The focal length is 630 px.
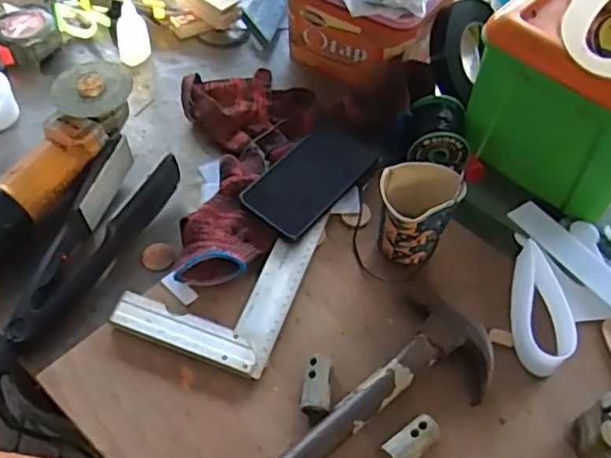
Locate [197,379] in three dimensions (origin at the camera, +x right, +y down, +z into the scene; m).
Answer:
(-0.098, 0.137, 0.572)

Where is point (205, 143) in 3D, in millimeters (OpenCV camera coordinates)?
(-122, -105, 771)

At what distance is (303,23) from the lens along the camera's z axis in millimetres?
820

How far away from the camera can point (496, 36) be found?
64.2cm

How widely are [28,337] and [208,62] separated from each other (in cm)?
44.5

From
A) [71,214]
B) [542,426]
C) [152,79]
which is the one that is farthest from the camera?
[152,79]

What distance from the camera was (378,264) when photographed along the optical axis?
0.658 metres

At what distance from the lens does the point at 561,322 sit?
590mm

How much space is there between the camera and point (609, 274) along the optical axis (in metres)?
0.659

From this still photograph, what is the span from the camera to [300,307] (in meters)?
0.622

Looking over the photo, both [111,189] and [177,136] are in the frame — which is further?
[177,136]

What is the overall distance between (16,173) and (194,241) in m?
0.197

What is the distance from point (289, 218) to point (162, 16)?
0.409m

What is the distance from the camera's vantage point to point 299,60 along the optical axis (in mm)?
871

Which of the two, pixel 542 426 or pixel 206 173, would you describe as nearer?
pixel 542 426

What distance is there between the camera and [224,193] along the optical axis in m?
0.680

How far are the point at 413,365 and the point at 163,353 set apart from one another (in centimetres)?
22.8

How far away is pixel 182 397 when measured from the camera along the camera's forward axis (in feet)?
1.849

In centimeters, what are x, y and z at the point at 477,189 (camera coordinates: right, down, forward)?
(19.5, -4.5, 72.2)

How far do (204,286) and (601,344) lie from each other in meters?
0.391

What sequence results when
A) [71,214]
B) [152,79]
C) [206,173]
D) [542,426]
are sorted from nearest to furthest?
1. [542,426]
2. [71,214]
3. [206,173]
4. [152,79]

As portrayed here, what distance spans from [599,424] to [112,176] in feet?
1.711

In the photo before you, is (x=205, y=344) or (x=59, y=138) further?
(x=59, y=138)
